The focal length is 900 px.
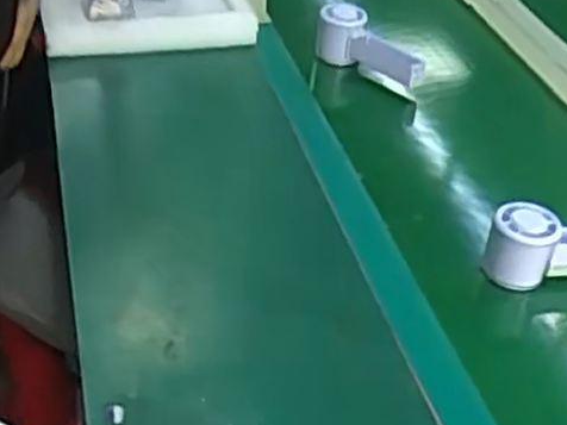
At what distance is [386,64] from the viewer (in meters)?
1.11

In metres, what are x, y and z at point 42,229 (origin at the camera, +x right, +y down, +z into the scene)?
(-0.316, 0.022, 1.178)

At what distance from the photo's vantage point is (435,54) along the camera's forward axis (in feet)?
8.67

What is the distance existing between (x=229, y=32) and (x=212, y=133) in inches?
9.00

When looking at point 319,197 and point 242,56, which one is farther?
point 242,56

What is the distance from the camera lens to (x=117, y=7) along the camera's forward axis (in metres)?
1.13

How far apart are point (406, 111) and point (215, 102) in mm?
283

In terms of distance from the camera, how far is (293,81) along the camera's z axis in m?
1.10

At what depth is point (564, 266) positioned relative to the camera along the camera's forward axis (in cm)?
82.6

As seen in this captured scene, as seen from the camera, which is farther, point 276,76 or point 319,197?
point 276,76

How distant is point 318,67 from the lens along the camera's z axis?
3.864ft

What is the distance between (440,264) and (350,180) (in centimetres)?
27.1

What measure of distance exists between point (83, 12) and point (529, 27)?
2.242 feet

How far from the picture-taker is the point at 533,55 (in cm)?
144.0

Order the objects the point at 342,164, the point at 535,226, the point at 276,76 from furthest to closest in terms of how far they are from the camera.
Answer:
the point at 276,76, the point at 342,164, the point at 535,226

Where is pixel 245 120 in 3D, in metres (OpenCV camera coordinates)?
(-0.038, -0.094, 0.924)

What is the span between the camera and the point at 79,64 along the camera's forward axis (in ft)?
3.66

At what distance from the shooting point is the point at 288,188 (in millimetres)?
882

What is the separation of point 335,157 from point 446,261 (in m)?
0.28

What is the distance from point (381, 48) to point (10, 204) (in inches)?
20.41

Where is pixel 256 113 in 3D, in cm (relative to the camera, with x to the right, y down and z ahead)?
(-2.7, -10.0, 91.8)

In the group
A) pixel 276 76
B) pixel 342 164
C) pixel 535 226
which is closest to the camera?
pixel 535 226
